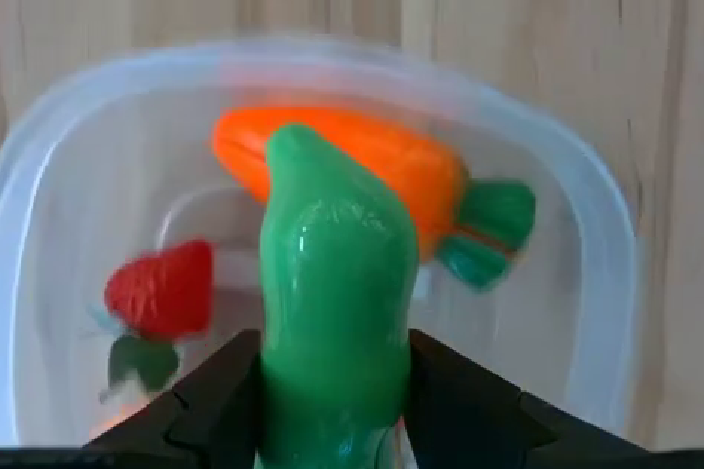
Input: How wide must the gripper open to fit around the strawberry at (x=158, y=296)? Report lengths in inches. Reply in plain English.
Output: Maybe 1.1 in.
